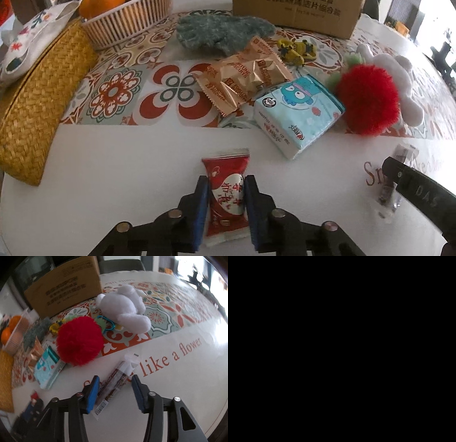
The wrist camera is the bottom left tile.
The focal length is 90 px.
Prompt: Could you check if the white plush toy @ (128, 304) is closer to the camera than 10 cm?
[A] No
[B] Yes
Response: A

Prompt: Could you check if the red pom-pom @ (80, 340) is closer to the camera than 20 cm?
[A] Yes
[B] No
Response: A

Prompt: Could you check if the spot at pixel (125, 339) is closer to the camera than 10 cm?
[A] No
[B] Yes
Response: A

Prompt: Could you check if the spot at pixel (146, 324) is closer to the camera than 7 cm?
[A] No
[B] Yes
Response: A

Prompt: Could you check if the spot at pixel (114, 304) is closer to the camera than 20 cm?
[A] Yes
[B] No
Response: A

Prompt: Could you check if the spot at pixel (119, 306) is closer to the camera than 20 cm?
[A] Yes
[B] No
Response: A

